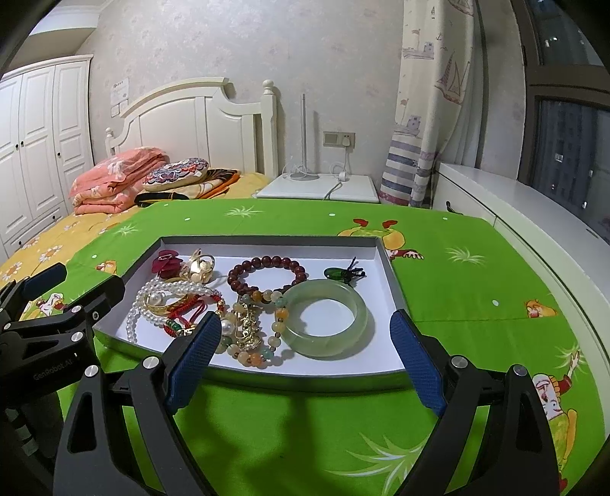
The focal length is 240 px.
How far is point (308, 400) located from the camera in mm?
142

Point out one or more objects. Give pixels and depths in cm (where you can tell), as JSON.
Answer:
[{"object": "bright green cartoon-print bedspread", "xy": [458, 275], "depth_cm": 25.3}, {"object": "pale green jade bangle", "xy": [326, 319]}]

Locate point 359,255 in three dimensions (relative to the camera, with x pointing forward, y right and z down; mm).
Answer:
(279, 64, 4)

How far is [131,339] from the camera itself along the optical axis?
0.568ft

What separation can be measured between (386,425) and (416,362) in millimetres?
84

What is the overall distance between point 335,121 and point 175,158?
108.1 cm

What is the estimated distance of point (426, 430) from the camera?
0.366 feet

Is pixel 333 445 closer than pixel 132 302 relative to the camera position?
Yes

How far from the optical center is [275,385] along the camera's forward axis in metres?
0.142

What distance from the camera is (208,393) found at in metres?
0.142

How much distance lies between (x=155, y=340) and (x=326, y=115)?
1295mm

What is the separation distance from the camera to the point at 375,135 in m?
1.146

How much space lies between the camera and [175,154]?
4.381ft

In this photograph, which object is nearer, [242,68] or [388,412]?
[388,412]

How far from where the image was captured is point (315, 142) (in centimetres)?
122.6

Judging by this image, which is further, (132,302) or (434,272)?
(434,272)

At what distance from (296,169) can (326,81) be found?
21.93 inches

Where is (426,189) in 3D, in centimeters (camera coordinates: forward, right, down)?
(75.7, 43.6, -22.9)
